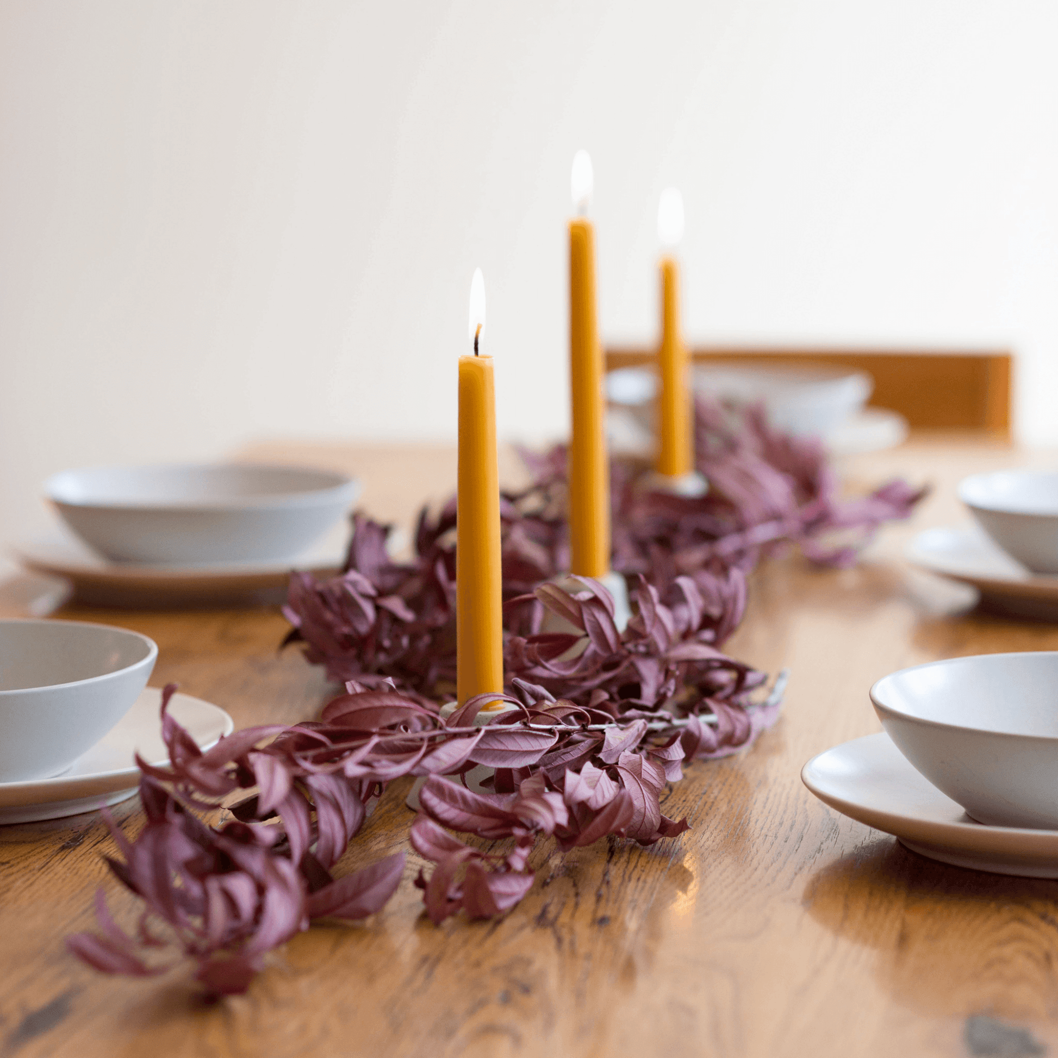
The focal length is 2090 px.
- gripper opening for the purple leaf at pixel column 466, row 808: 0.02 m
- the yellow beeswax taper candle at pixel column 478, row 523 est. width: 0.02 m
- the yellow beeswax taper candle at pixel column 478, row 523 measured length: 0.22 m
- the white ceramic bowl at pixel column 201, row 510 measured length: 0.22 m
